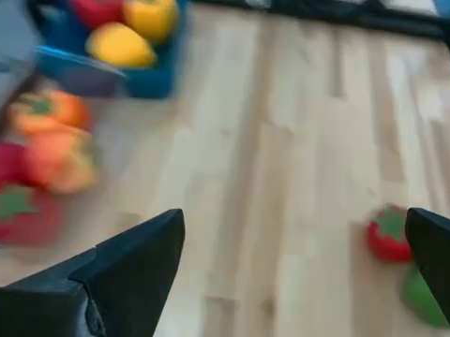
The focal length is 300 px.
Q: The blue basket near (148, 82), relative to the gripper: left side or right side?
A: left
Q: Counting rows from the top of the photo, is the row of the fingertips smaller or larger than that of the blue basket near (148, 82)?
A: larger
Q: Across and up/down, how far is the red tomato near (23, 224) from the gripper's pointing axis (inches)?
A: left by 10.0 inches, down by 3.8 inches
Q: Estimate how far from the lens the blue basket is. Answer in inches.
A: 17.4 inches
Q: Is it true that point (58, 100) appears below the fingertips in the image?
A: no
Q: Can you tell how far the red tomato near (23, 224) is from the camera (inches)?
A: 11.8 inches
